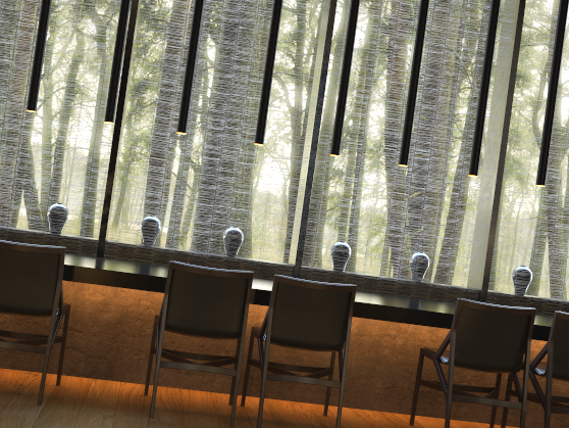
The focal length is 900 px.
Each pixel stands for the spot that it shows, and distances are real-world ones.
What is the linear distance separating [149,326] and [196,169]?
47.0ft

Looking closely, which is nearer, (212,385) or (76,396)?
(76,396)

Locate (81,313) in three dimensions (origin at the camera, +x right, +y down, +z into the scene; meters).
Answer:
(-1.25, 0.61, 5.53)

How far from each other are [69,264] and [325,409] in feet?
5.73

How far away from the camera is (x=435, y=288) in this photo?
282 inches

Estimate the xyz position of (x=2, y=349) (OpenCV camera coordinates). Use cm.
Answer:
(-172, 83, 547)

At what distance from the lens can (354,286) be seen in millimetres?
4966

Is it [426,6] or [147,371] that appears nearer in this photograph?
[147,371]

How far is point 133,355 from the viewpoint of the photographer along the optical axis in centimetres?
558

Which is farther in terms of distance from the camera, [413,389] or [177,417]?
[413,389]

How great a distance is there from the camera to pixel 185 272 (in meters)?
4.84

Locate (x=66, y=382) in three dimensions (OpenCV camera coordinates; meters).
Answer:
(-1.29, 1.00, 5.33)

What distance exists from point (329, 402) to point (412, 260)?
1812 mm

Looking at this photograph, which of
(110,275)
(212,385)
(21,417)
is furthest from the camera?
(212,385)

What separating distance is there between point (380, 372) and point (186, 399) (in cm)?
129

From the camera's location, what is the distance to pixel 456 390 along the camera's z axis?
5.25 meters

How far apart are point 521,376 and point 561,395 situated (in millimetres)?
302

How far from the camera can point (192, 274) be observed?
15.9 ft

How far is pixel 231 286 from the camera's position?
192 inches

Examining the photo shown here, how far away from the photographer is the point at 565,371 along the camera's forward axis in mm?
5206

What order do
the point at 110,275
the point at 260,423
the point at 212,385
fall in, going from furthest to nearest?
the point at 212,385, the point at 110,275, the point at 260,423

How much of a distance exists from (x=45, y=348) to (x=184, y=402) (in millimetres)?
923

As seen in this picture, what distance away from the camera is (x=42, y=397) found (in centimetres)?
468
